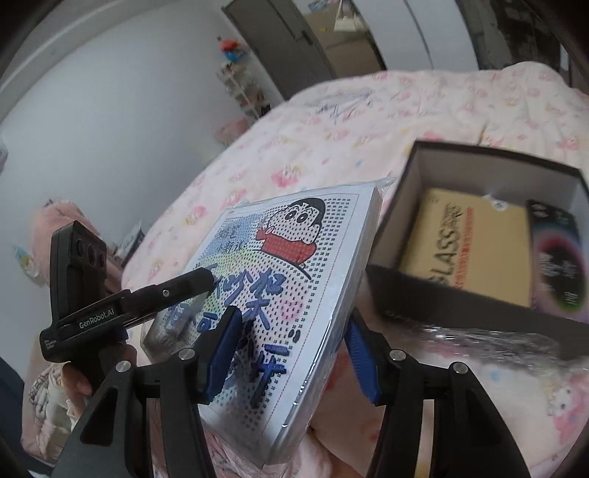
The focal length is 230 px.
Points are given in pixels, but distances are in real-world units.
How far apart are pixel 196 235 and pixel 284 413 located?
553 mm

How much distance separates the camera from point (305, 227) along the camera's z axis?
14.0 cm

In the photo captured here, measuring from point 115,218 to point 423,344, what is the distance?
2184mm

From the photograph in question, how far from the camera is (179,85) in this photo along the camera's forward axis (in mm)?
1584

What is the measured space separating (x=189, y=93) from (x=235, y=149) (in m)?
1.507

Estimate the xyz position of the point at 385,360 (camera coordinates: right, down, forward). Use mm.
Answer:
(35, 41, 73)

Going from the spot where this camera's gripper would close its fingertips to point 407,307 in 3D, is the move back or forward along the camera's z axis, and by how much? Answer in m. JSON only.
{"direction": "forward", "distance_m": 0.070}

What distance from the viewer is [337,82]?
961mm

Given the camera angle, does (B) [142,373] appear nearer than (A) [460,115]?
Yes

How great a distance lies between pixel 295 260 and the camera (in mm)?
129

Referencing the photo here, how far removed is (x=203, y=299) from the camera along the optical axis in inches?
6.05

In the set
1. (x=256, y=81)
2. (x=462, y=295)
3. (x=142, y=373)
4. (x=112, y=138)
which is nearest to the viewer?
(x=142, y=373)

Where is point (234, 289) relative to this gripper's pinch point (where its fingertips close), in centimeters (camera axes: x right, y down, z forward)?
(-3.7, -1.2, 1.2)

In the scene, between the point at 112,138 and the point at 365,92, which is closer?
the point at 365,92

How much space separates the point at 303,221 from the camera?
0.470ft

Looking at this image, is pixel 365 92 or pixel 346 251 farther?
pixel 365 92

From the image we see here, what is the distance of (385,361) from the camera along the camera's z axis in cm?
7.3

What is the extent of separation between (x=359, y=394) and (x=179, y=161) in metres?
2.225

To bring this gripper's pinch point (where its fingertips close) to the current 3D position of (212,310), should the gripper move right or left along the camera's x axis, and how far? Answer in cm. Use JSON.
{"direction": "left", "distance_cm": 5.4}

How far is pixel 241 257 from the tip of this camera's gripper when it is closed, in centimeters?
5.6

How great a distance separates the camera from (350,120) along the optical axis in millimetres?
634

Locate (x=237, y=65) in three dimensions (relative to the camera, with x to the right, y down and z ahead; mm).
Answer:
(-596, -2033, 1821)

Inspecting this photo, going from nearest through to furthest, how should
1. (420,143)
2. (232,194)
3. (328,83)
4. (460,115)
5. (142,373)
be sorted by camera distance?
(142,373) < (420,143) < (460,115) < (232,194) < (328,83)

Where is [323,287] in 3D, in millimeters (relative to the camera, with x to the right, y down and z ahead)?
(15, 18, 109)

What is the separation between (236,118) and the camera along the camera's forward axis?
2100 millimetres

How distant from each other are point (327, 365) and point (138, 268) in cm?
78.2

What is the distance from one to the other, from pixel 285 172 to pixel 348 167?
172mm
